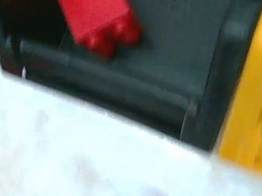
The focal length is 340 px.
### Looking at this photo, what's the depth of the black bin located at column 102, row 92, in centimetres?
The camera is 16 cm from the black bin located at column 102, row 92.

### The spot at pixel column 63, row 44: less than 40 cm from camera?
yep

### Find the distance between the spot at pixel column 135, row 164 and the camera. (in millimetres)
Close to 189 mm.

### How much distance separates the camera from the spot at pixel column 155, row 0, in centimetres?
Approximately 20 cm.

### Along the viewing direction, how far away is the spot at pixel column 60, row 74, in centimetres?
That's 16 cm.

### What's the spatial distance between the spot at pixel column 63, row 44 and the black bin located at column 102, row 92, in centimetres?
roughly 7 cm

